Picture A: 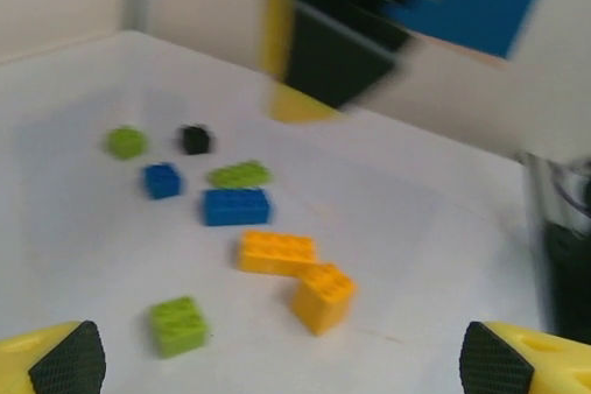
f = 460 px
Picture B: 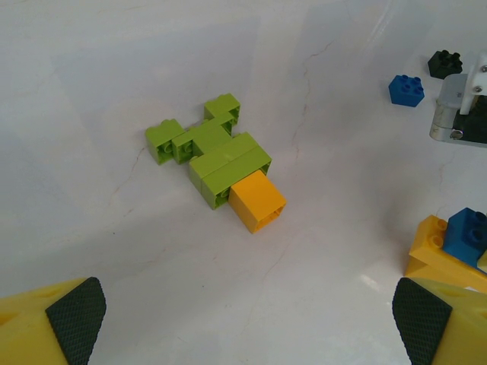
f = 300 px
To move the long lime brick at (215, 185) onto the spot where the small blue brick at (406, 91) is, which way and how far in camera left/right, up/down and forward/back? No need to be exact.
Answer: Right 9 inches, up 4 inches, forward 4 inches
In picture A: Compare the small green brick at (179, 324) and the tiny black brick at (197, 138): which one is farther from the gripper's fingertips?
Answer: The tiny black brick
